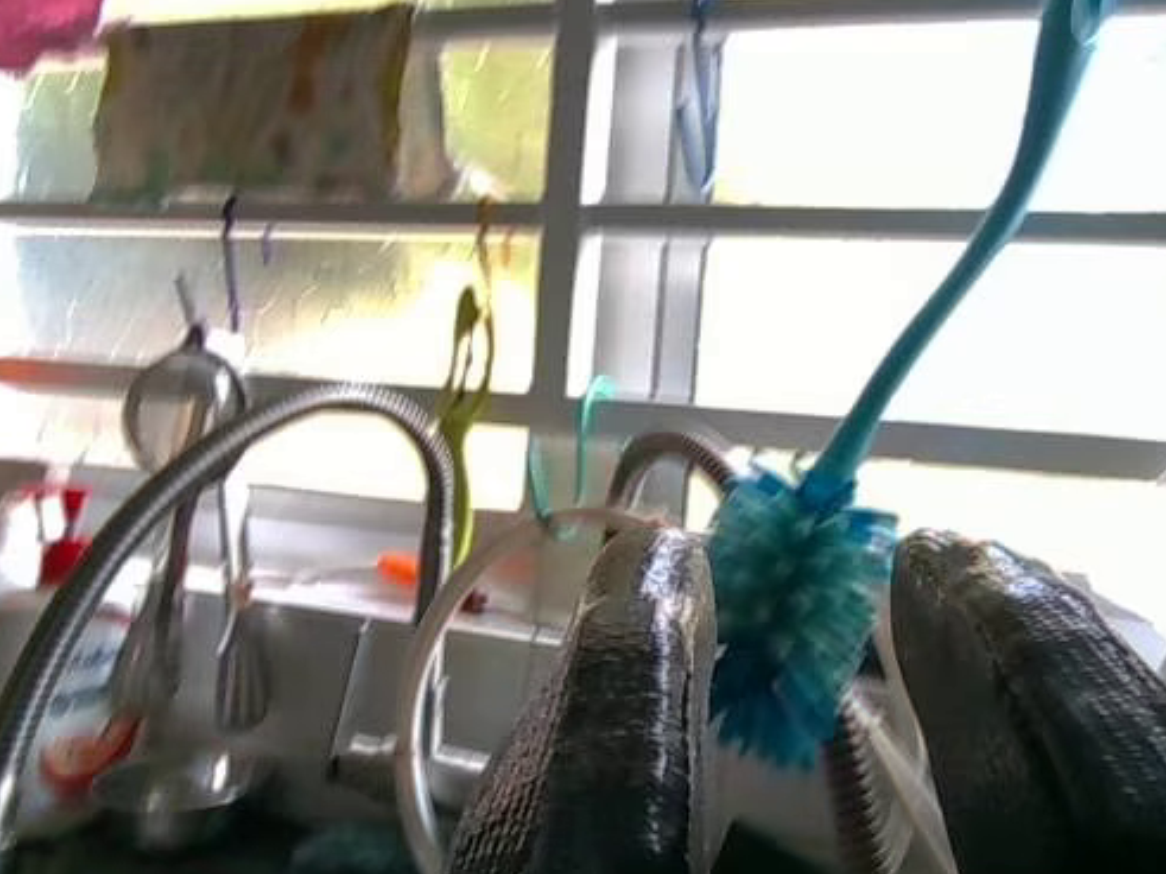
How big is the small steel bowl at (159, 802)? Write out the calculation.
Actual size ≈ 8.4 cm
Edge pixels: (99, 809), (248, 794)
Apparent size = √((248 - 99)² + (809 - 794)²) = 150 px
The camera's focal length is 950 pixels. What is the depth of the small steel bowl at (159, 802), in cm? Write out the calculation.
Depth = focal length · actual size / apparent size = 950 · 8.4 / 150 = 53.2 cm
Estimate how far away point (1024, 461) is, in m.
0.457
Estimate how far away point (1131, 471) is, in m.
0.443
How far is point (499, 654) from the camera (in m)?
0.513
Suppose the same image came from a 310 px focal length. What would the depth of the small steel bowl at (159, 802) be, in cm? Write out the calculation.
Depth = focal length · actual size / apparent size = 310 · 8.4 / 150 = 17.4 cm
